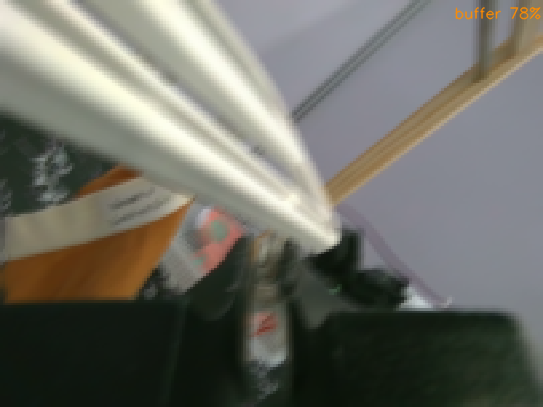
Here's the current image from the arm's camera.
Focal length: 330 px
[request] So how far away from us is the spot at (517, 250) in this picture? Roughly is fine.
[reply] 73 centimetres
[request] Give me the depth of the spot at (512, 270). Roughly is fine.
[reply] 73 centimetres
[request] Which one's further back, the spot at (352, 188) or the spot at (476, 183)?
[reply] the spot at (476, 183)
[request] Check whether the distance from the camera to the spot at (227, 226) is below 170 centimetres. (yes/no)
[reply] yes
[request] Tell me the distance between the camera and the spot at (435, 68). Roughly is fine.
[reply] 87 centimetres
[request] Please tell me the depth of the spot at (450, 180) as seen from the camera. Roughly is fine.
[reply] 82 centimetres
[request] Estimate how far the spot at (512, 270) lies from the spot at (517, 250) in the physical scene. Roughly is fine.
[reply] 5 centimetres
